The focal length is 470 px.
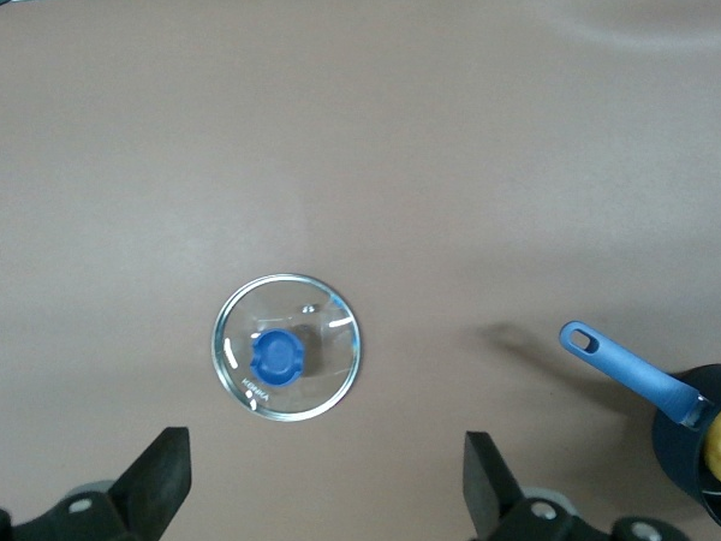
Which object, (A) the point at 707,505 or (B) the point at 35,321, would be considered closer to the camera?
(A) the point at 707,505

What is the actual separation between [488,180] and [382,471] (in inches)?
14.15

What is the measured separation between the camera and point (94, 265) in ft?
1.80

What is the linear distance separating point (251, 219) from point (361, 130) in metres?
0.16

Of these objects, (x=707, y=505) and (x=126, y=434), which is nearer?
(x=707, y=505)

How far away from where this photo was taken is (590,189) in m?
0.52

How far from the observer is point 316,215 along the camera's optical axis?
536 millimetres

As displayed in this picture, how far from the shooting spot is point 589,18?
51.6 centimetres

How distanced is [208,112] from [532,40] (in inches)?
14.68

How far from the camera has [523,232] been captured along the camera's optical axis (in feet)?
1.73

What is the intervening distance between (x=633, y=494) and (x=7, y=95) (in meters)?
0.87

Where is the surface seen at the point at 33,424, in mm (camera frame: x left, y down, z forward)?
(402, 189, 558)

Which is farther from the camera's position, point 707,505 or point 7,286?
point 7,286

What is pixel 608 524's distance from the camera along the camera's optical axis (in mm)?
536

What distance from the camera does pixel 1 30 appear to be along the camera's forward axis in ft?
1.77

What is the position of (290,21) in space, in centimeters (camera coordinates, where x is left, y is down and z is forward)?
(7.9, -28.1, 52.8)

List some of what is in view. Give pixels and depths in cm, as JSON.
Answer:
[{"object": "lid", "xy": [287, 346], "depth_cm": 49.0}]

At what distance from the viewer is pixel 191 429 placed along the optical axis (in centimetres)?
55.1
